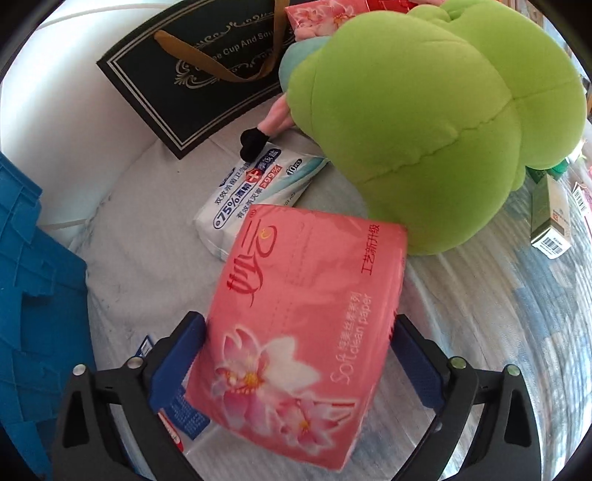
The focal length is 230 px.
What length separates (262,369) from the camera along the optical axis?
3.42 inches

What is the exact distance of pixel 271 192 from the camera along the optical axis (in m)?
0.167

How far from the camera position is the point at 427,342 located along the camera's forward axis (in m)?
0.078

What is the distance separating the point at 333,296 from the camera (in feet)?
0.298

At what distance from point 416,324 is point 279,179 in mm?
141

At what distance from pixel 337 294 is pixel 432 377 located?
0.170ft

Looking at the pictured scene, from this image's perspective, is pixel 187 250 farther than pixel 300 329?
Yes

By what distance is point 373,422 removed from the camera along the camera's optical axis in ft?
0.338

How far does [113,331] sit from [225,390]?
19.4 centimetres

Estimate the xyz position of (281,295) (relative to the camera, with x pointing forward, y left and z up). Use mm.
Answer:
(97, 6, -19)

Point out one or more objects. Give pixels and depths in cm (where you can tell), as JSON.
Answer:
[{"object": "bench", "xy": [140, 259], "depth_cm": 20.2}, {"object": "green plush", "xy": [414, 140]}, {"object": "pink tissue pack", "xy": [303, 351], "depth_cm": 8.6}, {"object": "black gift bag", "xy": [192, 74], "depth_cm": 16.8}, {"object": "small green box", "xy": [551, 218]}, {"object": "white wipes packet", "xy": [251, 188], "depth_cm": 17.2}]

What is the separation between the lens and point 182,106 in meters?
0.191

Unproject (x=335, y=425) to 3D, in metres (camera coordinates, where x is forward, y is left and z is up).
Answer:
(0.071, -0.016, -0.071)

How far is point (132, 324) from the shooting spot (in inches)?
6.90

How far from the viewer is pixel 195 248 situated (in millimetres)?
182

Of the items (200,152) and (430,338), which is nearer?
(430,338)

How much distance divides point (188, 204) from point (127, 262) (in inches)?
4.07

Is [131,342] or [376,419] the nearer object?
[376,419]
